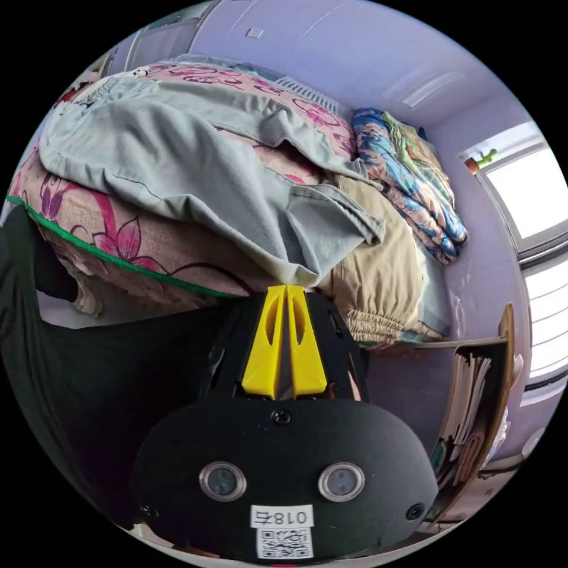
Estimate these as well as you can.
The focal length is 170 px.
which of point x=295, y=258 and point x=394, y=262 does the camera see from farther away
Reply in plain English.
Point x=394, y=262 is further away.
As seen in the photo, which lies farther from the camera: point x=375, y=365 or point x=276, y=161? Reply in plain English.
Point x=375, y=365.
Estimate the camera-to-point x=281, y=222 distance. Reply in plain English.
It's 25 centimeters away.
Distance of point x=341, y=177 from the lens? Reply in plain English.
It's 32 centimeters away.
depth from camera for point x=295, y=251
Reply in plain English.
Estimated at 25 centimeters.
